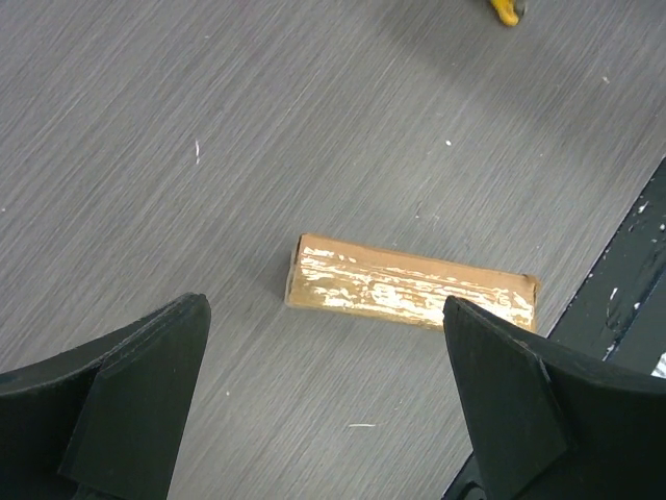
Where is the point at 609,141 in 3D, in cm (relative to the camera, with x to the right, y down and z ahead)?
(28.4, -11.4, 41.7)

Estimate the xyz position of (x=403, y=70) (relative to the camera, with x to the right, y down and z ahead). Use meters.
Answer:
(0.068, -0.180, 0.402)

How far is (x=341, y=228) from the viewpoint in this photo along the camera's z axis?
38.4 centimetres

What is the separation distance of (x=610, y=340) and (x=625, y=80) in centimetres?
26.9

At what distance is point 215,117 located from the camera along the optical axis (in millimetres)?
381

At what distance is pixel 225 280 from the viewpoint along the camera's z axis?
1.218ft

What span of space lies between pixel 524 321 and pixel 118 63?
0.416 meters

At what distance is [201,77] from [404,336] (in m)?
0.309

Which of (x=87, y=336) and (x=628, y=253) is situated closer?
(x=87, y=336)

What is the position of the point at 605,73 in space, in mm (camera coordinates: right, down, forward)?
(283, -187, 422)

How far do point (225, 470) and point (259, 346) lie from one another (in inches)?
4.41

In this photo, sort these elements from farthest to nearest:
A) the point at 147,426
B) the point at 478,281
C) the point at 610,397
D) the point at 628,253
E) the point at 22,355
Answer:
the point at 628,253, the point at 22,355, the point at 478,281, the point at 147,426, the point at 610,397

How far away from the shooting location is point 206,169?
14.85 inches

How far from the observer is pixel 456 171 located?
39.9 centimetres

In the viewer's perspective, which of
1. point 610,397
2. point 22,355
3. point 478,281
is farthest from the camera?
point 22,355

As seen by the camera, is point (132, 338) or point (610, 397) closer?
point (610, 397)

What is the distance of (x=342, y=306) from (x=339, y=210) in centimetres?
12.7

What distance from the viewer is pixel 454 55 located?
1.338 ft

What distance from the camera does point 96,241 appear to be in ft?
1.191

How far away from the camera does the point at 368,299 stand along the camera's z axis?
0.285 meters

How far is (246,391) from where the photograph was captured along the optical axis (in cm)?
36.6

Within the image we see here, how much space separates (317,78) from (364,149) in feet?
0.270

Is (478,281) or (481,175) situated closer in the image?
(478,281)
